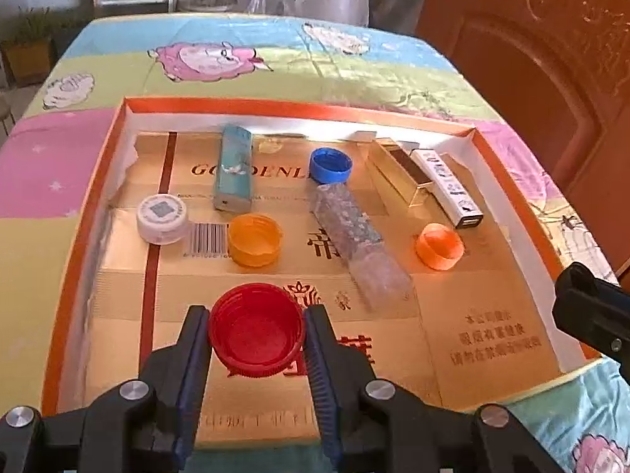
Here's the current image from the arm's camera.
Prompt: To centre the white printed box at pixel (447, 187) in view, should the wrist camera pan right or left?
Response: right

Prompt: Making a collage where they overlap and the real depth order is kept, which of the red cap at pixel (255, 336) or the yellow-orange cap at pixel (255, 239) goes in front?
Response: the red cap

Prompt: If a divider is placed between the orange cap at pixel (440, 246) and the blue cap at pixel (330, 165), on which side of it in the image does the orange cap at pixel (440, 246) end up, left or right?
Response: right

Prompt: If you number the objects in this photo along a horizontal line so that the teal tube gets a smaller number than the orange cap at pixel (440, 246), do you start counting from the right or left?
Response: left

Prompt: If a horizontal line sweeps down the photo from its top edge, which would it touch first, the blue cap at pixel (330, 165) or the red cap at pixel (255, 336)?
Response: the blue cap

